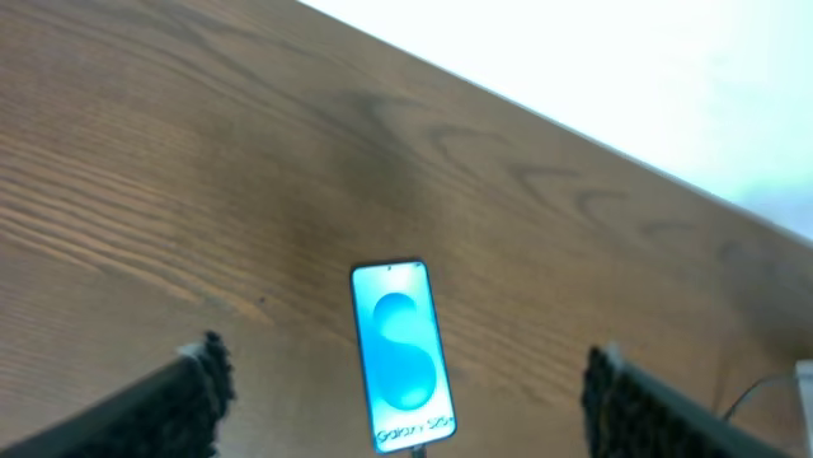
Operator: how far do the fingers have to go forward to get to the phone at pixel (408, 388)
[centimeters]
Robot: 18.9 centimeters forward.
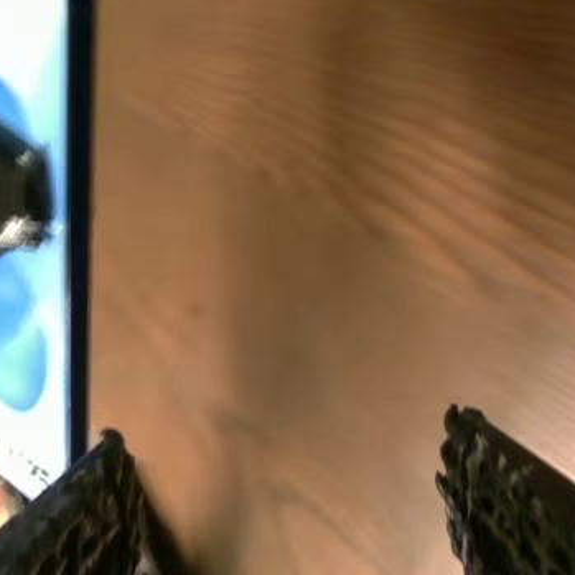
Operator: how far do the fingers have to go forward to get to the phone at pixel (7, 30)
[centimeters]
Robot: 7.1 centimeters forward.
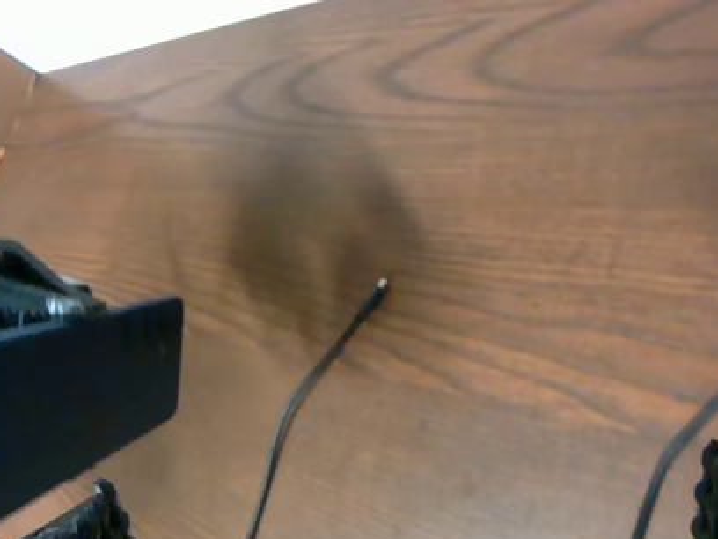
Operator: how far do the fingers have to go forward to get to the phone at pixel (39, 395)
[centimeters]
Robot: 12.0 centimeters forward.
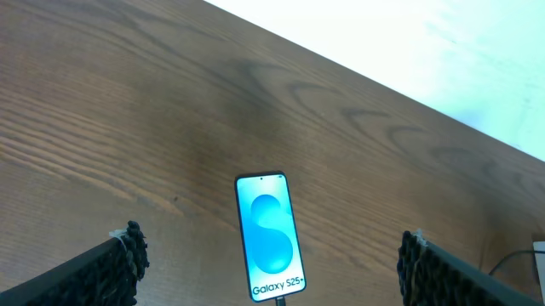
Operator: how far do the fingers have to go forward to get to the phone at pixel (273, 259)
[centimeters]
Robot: 18.8 centimeters forward.
